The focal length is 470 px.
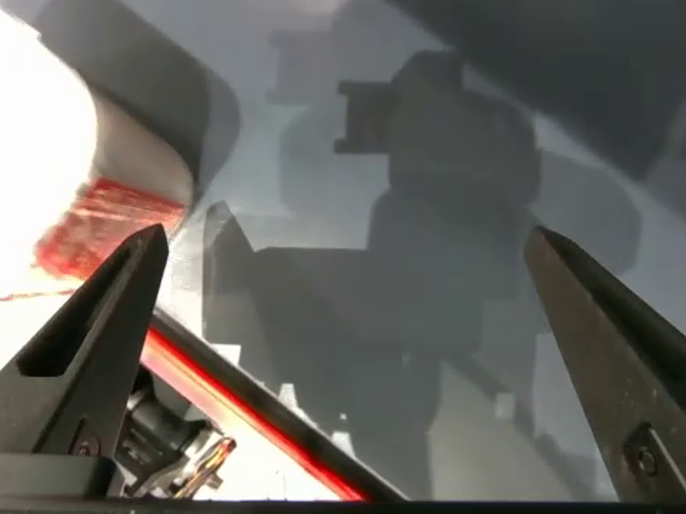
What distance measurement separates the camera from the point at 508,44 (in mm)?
166

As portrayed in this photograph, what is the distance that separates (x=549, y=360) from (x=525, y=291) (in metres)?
0.03

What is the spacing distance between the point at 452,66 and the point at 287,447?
146 millimetres

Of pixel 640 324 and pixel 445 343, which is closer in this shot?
pixel 640 324

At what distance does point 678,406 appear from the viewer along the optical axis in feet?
0.24

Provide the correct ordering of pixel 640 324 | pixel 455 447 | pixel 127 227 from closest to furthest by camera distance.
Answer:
pixel 640 324, pixel 127 227, pixel 455 447

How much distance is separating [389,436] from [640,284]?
0.10m

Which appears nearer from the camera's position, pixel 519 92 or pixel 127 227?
pixel 127 227

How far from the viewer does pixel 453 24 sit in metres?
0.17

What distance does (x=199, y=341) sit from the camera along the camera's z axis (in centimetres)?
17.0

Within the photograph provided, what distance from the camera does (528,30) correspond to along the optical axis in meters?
0.17

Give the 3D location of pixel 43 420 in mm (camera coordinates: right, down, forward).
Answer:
(-44, 24, 65)

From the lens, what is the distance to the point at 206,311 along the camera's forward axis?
0.17 meters

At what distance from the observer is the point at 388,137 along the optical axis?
0.17 meters

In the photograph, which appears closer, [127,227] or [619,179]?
[127,227]

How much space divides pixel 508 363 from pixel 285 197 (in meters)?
0.10

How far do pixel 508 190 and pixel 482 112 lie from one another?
0.03 m

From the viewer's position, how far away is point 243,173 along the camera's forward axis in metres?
0.17

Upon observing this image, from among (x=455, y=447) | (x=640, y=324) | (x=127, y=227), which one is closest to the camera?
(x=640, y=324)

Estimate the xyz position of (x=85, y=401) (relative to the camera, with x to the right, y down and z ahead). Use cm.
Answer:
(-4.4, 2.5, 7.6)

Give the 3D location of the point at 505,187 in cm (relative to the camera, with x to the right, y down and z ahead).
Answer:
(5.6, -2.4, 16.6)

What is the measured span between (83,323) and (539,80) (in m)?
0.16

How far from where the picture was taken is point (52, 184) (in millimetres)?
91
